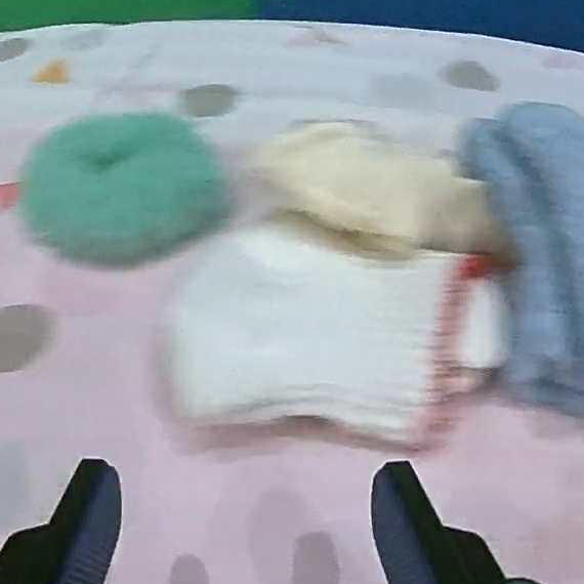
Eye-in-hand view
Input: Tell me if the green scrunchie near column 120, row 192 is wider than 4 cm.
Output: yes
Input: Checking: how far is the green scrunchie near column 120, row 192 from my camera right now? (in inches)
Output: 8.9 in
